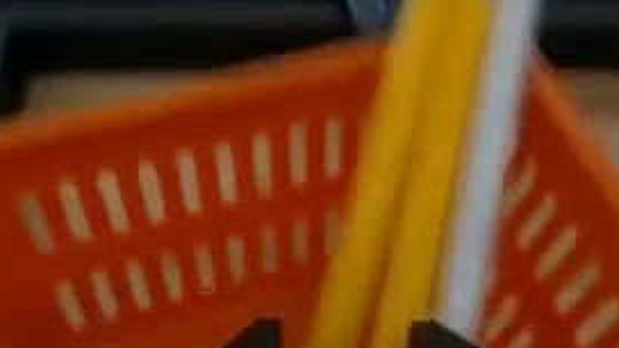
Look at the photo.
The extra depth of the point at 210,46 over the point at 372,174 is 2.8 inches.
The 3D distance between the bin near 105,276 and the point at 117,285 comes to 0.1 inches.
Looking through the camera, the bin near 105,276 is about 5.5 inches away.
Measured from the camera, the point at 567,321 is 5.2 inches away.
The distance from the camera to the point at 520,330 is 5.6 inches.
